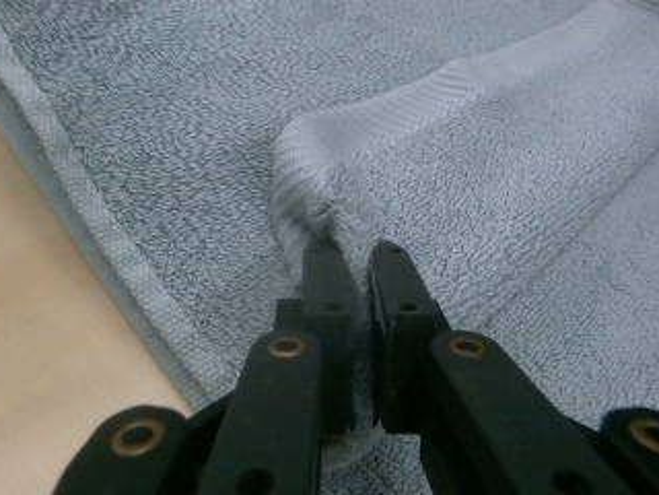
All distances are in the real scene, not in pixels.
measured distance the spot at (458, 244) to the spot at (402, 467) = 64 millimeters
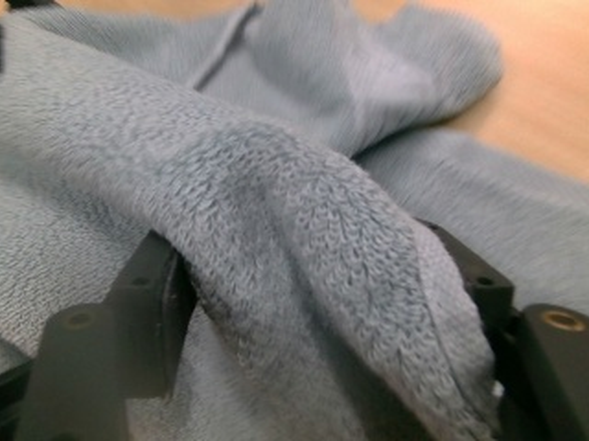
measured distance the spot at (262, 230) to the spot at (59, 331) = 42 millimeters
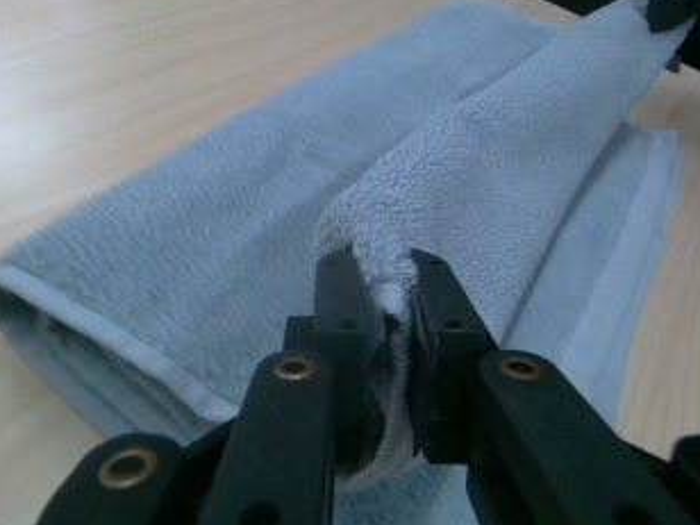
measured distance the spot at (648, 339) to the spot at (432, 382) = 210 millimeters
